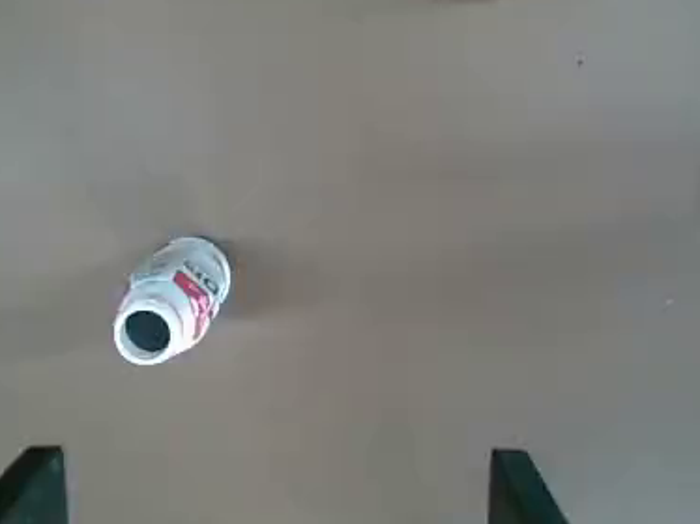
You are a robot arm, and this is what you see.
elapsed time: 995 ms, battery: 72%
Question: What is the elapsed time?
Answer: The elapsed time is 995 ms.

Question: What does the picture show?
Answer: A small white bottle with a red and white label and no cap lies on its side on a plain greyish surface, with two dark gripper fingers at the bottom edge.

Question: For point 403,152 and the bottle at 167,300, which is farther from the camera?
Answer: point 403,152

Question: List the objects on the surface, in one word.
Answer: Bottle

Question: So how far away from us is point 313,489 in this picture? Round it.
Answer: about 26 inches

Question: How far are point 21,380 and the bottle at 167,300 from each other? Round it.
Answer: about 10 inches

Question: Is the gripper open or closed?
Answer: The gripper is open.

